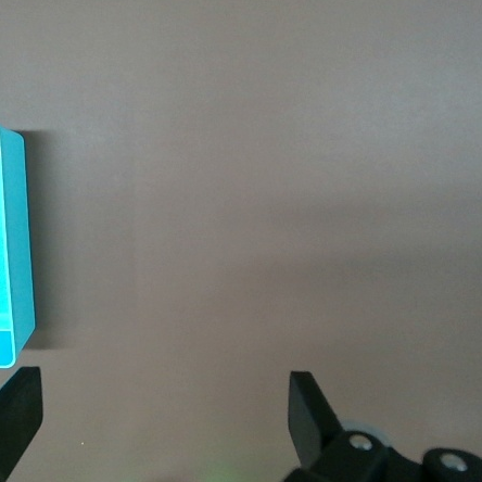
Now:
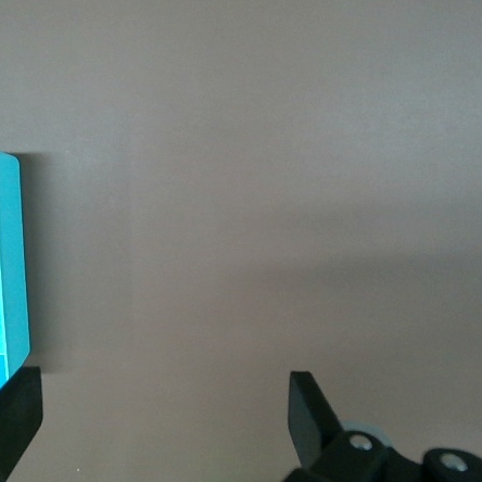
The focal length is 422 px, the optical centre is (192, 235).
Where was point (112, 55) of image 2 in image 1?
[117, 32]
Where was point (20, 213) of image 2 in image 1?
[25, 191]
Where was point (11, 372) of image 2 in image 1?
[17, 348]
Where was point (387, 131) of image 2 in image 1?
[392, 111]
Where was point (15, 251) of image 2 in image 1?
[21, 228]
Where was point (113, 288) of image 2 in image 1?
[117, 266]
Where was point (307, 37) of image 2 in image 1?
[314, 14]
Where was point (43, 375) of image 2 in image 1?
[49, 351]
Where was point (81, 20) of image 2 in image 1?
out of view
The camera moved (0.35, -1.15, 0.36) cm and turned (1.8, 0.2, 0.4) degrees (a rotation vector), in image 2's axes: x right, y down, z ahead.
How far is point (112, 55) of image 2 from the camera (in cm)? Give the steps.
In image 1: (117, 32)
Lens distortion: small
Corrected for the turn = (117, 32) rotated by (-1.8, -0.2, -0.4) degrees = (115, 48)
Disparity in y = 48 - 55 = -7 px, too small to triangulate
Depth by eye ≈ 58.1 cm
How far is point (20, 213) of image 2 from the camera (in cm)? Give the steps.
In image 1: (25, 191)
Lens distortion: small
Corrected for the turn = (25, 191) rotated by (-1.8, -0.2, -0.4) degrees = (23, 205)
Disparity in y = 205 - 213 = -8 px, too small to triangulate
Depth by eye ≈ 60.6 cm
